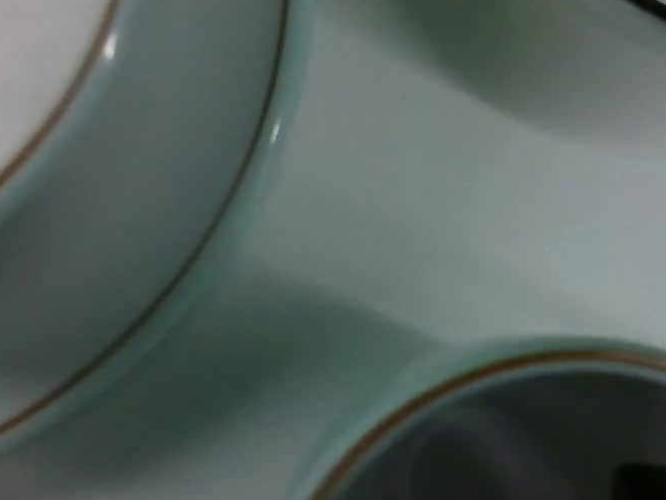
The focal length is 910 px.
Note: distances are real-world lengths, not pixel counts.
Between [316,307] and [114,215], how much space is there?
0.039 m

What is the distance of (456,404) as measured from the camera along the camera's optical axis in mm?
168

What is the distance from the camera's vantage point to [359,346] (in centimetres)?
17.0

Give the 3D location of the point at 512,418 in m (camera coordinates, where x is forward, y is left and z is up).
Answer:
(0.167, -0.033, -0.032)

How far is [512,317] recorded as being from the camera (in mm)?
171

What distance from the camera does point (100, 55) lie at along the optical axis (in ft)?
0.520

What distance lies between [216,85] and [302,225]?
0.030 metres

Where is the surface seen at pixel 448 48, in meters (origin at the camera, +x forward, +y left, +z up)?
(0.174, -0.022, 0.038)

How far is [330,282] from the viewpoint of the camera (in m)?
0.170

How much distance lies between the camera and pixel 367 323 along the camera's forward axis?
17.0 centimetres

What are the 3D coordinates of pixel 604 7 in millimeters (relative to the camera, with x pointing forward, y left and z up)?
(176, -53, 47)

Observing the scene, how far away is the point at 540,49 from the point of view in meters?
0.174

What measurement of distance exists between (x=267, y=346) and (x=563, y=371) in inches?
2.17

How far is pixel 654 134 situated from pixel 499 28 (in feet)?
0.120

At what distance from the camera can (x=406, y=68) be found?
173 millimetres

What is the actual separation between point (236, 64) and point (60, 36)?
0.031 metres

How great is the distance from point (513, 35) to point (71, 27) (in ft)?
0.259

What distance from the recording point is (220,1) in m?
0.158
